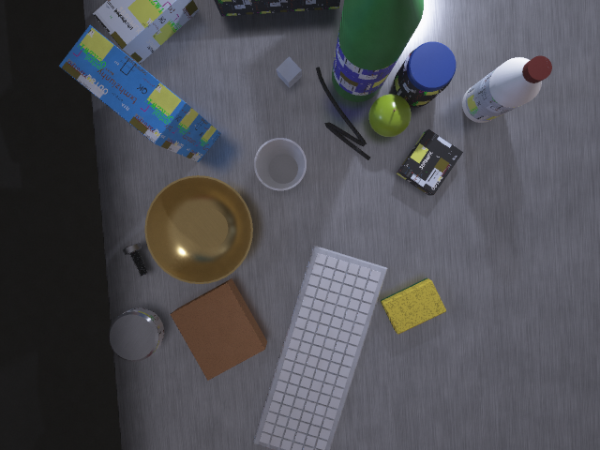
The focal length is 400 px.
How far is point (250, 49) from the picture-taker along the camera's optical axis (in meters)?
0.676

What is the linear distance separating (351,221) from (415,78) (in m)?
0.245

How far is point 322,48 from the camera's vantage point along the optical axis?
0.673m

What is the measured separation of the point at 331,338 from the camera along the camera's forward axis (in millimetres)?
679

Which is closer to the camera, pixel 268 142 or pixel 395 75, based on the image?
pixel 268 142

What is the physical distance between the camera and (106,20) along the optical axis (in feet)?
2.014

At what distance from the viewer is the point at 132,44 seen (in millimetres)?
624

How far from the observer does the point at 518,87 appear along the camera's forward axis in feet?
1.743

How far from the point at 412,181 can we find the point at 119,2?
0.535 metres

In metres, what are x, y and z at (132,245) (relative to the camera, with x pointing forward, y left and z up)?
(0.666, 0.278, -0.034)

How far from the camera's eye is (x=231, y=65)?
0.677 m

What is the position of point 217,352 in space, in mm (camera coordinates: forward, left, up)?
(657, 136, -209)

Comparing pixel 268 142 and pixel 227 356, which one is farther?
pixel 227 356

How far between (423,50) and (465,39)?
148mm

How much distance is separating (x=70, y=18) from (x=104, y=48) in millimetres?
753

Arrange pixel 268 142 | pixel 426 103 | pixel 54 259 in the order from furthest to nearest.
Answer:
pixel 54 259 > pixel 426 103 > pixel 268 142

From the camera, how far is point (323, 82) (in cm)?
66.9
